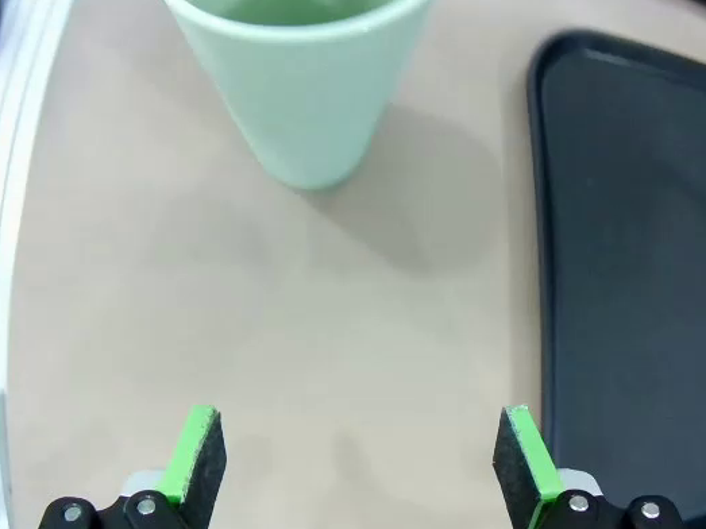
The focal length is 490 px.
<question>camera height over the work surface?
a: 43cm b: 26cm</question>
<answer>b</answer>
